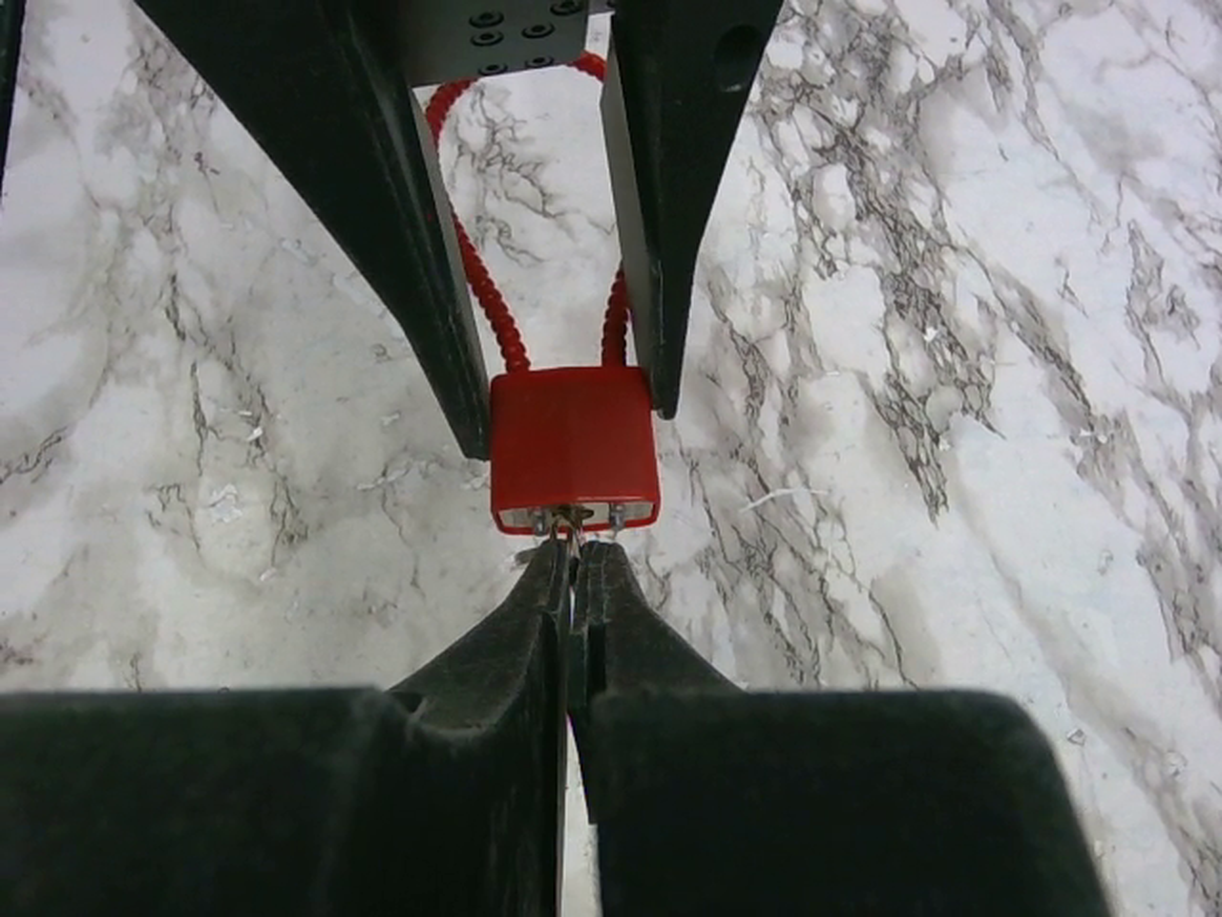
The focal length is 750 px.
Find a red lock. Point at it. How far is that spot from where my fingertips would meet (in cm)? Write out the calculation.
Where the fingertips would meet: at (580, 554), depth ≈ 14.9 cm
Red lock: at (569, 428), depth ≈ 14.9 cm
Ahead = object depth − fingertip depth = 14.9 − 14.9 = 0.0 cm
Right of the fingertips ≈ -0.2 cm
Down from the fingertips ≈ -2.5 cm
Distance = √(ahead² + right² + down²) = √(0.0² + (-0.2)² + (-2.5)²) = 2.5 cm
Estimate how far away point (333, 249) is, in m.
0.318
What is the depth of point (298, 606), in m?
0.272
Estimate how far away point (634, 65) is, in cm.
12.0
